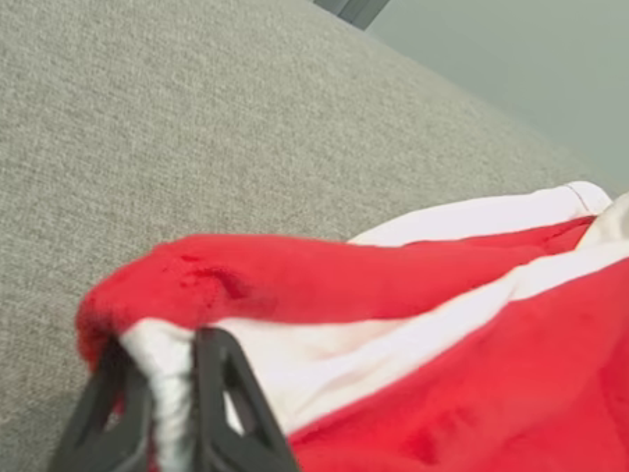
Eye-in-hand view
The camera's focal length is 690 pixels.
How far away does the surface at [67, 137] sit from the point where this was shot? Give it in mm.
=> About 178mm from the camera.
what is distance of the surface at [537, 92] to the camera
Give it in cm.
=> The depth is 79.6cm.
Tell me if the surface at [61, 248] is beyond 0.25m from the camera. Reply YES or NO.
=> NO
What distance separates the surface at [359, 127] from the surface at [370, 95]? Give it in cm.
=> Around 3.4cm, point to point.
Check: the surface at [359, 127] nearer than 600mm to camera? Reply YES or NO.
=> YES
